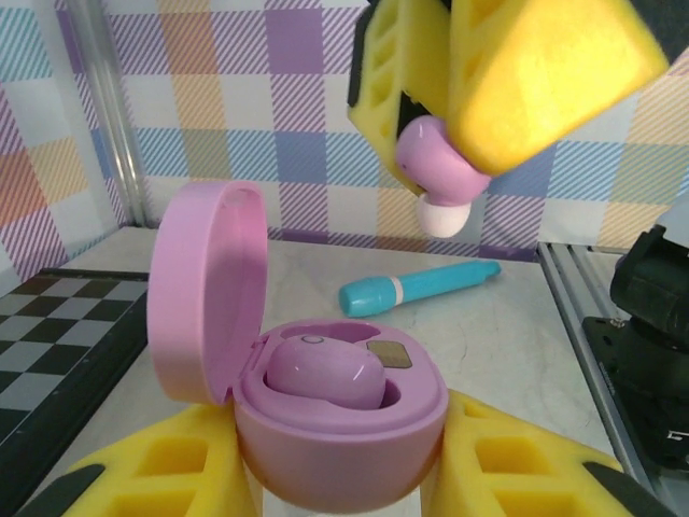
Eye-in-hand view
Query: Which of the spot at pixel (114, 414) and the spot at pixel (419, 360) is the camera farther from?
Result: spot at pixel (114, 414)
